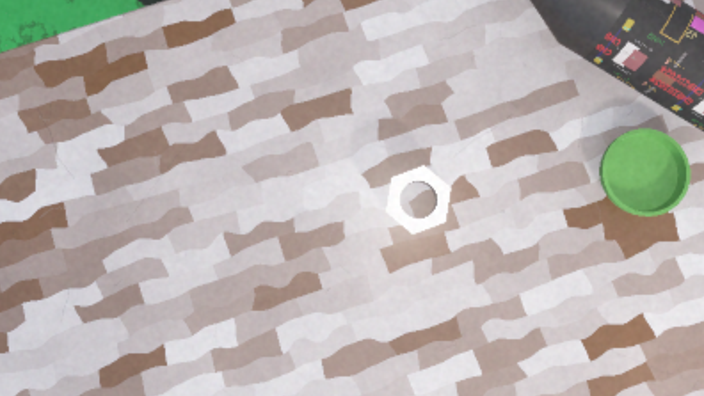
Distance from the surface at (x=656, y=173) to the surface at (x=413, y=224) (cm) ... 17.1 centimeters
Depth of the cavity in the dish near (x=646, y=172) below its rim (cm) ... 0.9 centimeters
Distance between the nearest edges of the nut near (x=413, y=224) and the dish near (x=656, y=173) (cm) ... 10.3 centimeters
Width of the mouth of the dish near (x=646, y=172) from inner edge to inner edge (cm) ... 5.3 centimeters
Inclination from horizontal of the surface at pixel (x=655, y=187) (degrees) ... 0°
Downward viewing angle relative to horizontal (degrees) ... 86°
